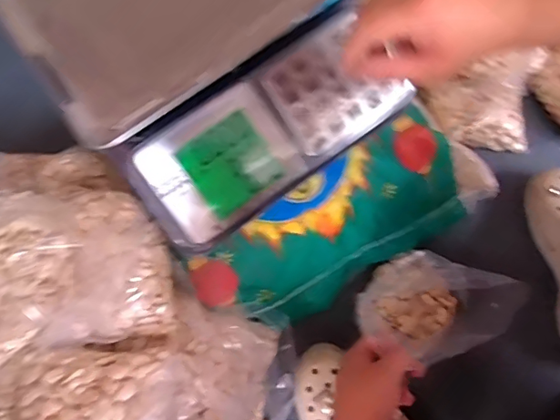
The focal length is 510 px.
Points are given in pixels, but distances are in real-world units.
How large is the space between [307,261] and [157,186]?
0.661 ft

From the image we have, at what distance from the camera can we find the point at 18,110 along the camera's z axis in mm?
784

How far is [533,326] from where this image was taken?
2.473 feet

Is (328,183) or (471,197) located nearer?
(328,183)

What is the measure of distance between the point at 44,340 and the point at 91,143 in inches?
7.89

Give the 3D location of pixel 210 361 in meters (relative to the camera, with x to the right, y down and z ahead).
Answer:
(-0.074, 0.162, 0.559)

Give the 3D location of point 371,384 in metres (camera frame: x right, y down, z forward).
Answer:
(0.085, 0.159, 0.473)

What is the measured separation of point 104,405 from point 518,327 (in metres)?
0.584

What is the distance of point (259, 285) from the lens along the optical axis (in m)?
0.596

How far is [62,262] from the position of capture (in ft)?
1.730

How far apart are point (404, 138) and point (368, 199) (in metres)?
0.085

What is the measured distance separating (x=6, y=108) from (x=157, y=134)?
413 mm

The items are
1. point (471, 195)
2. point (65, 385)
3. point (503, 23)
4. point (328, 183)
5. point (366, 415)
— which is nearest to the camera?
point (503, 23)

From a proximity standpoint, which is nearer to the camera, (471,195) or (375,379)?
(375,379)

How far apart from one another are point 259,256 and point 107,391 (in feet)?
0.672

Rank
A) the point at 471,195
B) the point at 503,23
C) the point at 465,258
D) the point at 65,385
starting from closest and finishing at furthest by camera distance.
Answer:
the point at 503,23
the point at 65,385
the point at 471,195
the point at 465,258

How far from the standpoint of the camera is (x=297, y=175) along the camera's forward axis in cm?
54.5

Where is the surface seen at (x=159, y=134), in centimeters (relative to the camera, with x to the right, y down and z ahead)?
(-11.9, -7.6, 50.5)

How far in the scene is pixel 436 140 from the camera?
611mm

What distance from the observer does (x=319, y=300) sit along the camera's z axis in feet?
2.146

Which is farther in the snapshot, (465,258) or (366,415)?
(465,258)

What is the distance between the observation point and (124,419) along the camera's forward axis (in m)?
0.505

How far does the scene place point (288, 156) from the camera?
53.3cm
